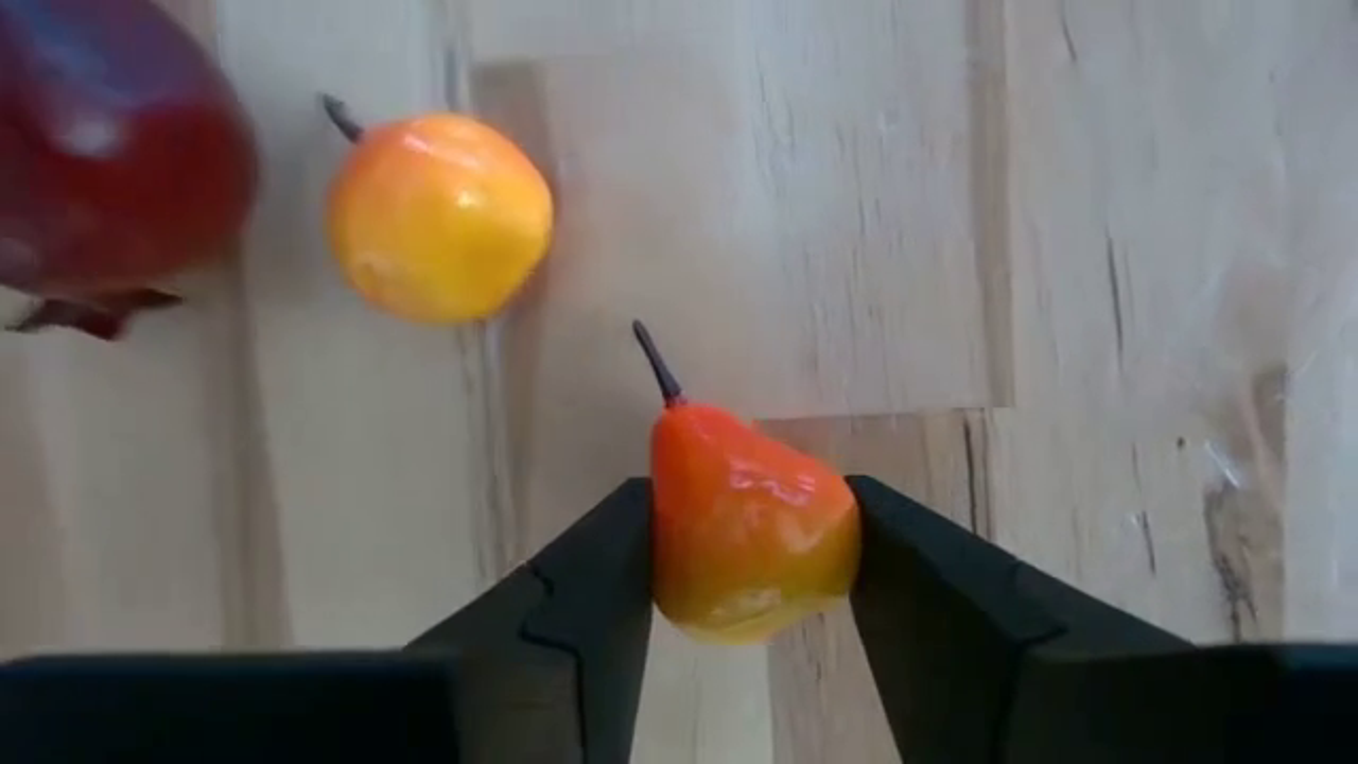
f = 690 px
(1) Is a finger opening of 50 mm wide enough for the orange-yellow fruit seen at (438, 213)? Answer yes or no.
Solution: Yes
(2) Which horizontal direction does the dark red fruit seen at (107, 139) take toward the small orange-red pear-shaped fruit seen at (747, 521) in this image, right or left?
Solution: right
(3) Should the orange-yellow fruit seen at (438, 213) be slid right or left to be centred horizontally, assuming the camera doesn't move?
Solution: right
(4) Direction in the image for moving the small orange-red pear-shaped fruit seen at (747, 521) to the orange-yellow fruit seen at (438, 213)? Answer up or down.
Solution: up
